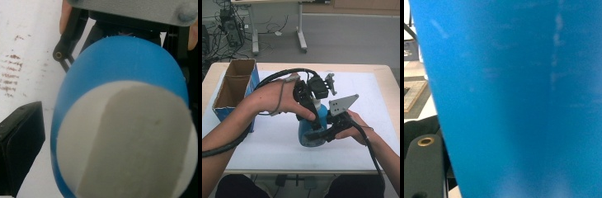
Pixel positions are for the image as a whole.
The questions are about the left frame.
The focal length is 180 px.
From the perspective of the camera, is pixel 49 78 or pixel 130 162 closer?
pixel 130 162

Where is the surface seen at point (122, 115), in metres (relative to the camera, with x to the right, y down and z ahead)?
(0.009, 0.007, 0.070)

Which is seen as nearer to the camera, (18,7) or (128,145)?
(128,145)

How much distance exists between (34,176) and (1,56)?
0.708 feet

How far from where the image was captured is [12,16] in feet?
0.99

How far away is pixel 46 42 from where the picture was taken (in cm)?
30.6

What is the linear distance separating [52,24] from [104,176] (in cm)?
29.5

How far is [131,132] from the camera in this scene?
0.07m

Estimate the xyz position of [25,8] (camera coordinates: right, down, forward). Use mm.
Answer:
(-125, -155, 303)

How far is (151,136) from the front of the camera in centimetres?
7.1

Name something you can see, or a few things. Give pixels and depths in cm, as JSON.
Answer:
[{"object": "white cap", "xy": [128, 140], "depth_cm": 7.0}]

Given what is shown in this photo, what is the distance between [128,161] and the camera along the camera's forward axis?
70 mm

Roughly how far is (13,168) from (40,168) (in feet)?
0.89

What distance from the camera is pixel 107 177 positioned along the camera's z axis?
71 millimetres

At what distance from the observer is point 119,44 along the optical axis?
0.10 m

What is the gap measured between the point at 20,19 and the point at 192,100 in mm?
371

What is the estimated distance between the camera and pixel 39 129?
0.09 meters

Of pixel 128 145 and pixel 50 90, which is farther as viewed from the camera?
pixel 50 90
